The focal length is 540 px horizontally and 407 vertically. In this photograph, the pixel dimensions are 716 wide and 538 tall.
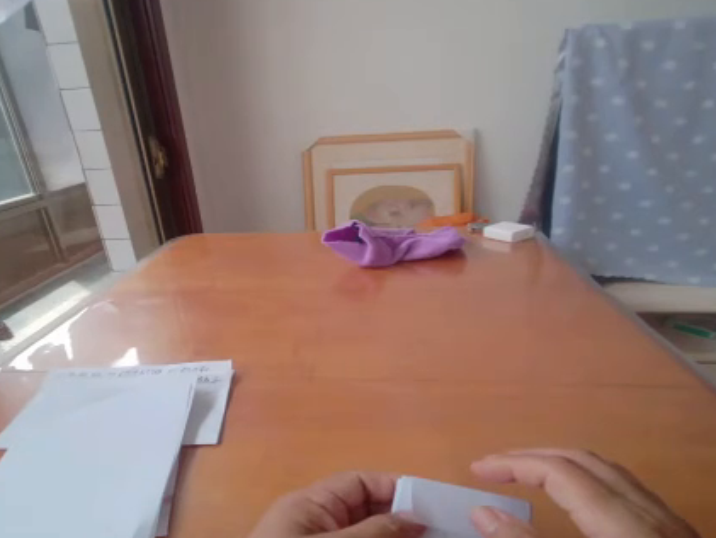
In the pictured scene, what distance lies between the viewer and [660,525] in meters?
0.256

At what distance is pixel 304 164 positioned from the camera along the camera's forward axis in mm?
1617

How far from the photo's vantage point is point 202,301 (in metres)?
0.864

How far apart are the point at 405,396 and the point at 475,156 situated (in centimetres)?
125.9

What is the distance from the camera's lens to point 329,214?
65.19 inches

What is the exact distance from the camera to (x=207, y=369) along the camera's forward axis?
1.921ft

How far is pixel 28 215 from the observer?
9.894 ft

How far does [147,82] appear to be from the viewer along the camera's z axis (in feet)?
4.117

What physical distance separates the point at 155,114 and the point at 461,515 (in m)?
1.331

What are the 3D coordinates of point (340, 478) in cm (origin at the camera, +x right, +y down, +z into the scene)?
(-1.1, 15.9, 30.9)

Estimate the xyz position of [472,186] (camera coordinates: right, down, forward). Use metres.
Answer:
(0.326, -0.320, 1.659)

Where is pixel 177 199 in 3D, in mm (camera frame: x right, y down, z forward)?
(-490, -249, 1418)

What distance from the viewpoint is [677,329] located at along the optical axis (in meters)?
1.570

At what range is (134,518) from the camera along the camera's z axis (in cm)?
36.3

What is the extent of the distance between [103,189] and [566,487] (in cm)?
150.5
